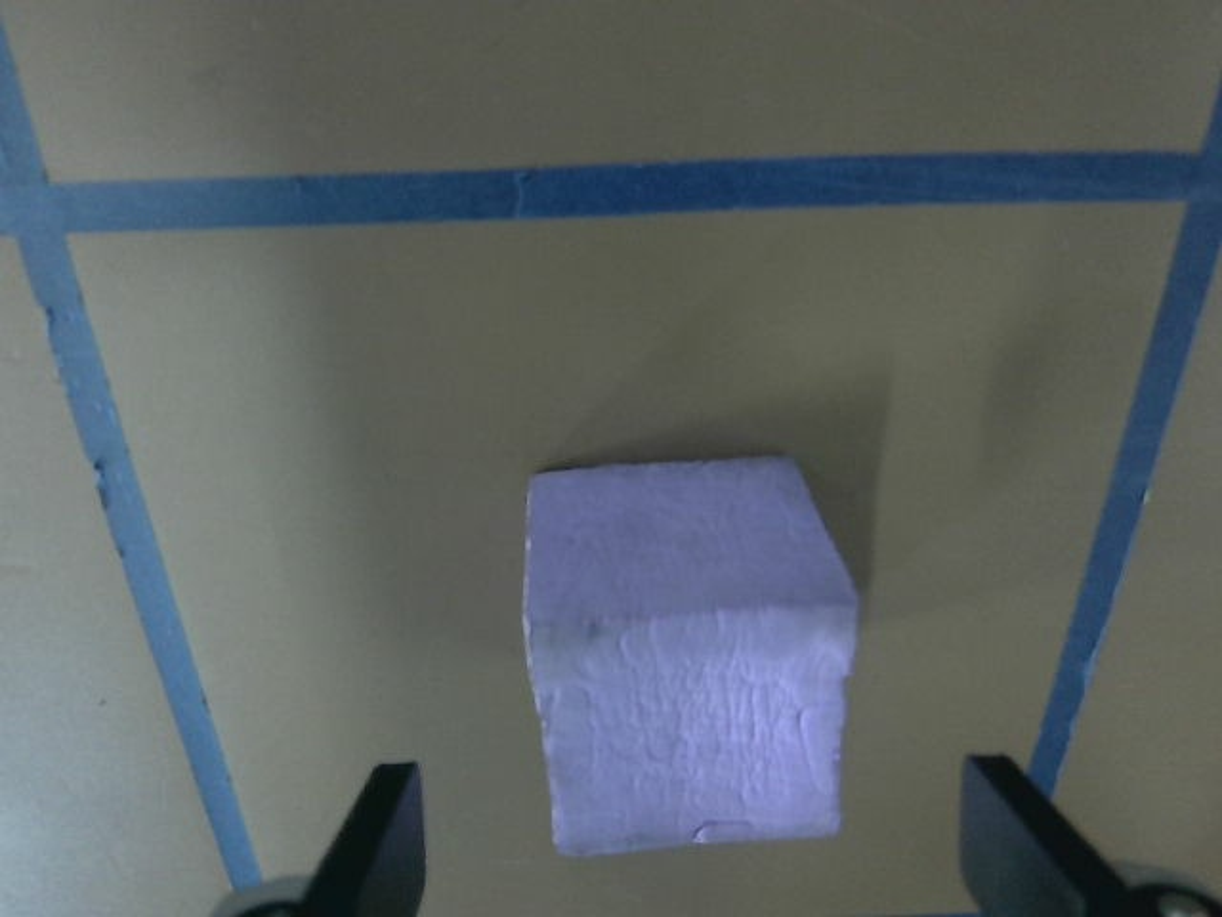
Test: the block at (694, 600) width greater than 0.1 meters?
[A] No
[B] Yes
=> A
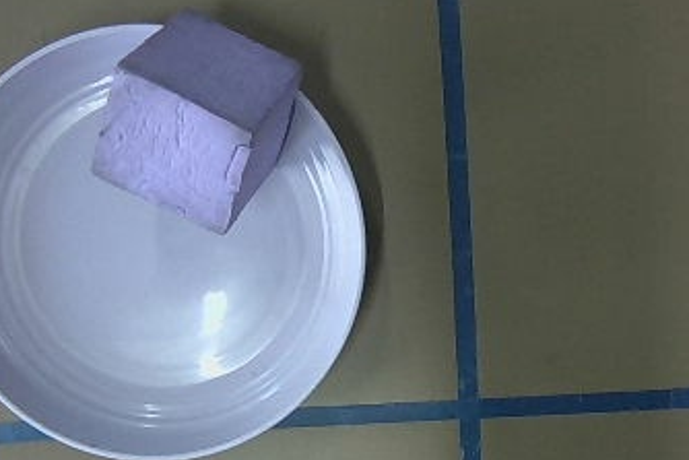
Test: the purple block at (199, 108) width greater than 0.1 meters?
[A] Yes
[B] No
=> B
